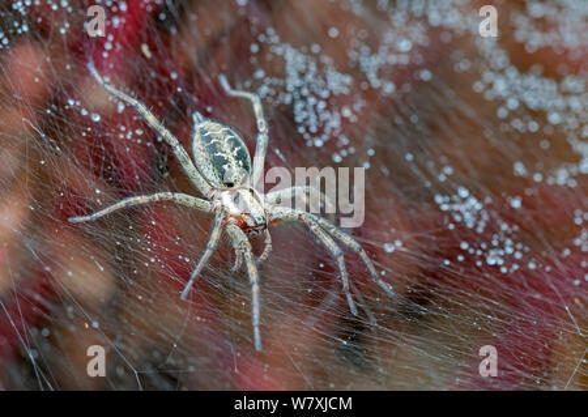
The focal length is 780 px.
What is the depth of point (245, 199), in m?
0.07
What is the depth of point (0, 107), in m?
0.07
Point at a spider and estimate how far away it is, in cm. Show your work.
Position in the image: (234, 196)
Endpoints: (88, 68), (391, 296)
Size in pixels = √((391 − 88)² + (296 − 68)²) = 379 px
Physical size ≈ 3.2 cm
Distance from the camera = focal length × physical size ÷ size in pixels = 780 × 3.2 ÷ 379 = 6.6 cm
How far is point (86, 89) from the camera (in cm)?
7.0
